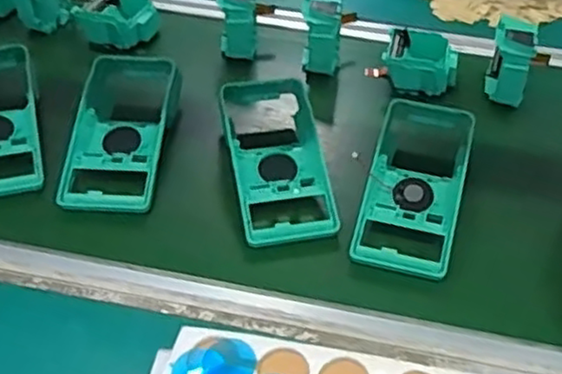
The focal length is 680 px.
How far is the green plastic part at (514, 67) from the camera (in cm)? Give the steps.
Edges: (520, 19), (502, 105)
Real size ≈ 9.4 cm
Apparent size = √((520 − 502)² + (105 − 19)²) = 88 px
Distance from the camera = focal length × real size / apparent size = 680 × 9.4 / 88 = 72.6 cm
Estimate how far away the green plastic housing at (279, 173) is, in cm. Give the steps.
Edges: (263, 81), (297, 243)
Real size ≈ 15.0 cm
Apparent size = √((297 − 263)² + (243 − 81)²) = 166 px
Distance from the camera = focal length × real size / apparent size = 680 × 15.0 / 166 = 61.4 cm
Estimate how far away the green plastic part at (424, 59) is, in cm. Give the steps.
Edges: (383, 63), (457, 63)
Real size ≈ 8.2 cm
Apparent size = 457 − 383 = 74 px
Distance from the camera = focal length × real size / apparent size = 680 × 8.2 / 74 = 75.4 cm
